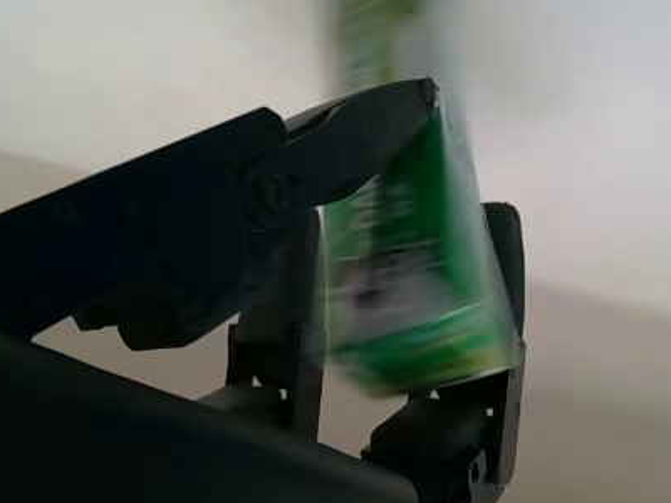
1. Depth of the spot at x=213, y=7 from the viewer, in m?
0.256 m
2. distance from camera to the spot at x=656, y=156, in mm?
263 mm
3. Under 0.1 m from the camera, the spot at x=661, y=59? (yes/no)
No
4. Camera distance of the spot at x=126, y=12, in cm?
26.4 cm
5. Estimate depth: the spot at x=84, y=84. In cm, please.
29.6 cm
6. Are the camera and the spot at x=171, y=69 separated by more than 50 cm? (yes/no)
No
